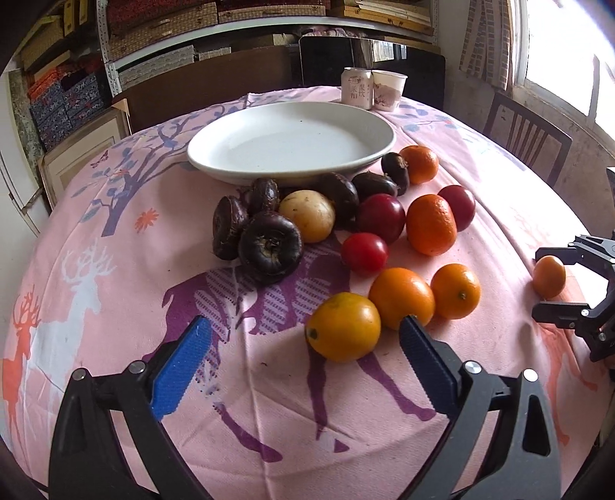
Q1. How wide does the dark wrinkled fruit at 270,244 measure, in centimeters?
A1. It's about 4.1 cm across.

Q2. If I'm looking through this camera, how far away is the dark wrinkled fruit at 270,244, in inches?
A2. I'd estimate 5.8 in.

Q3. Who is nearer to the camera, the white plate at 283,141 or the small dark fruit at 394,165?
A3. The small dark fruit is closest.

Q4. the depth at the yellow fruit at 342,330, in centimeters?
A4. Maybe 10.4 cm.

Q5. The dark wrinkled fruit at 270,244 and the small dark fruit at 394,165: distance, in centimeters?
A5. They're about 13.0 cm apart.

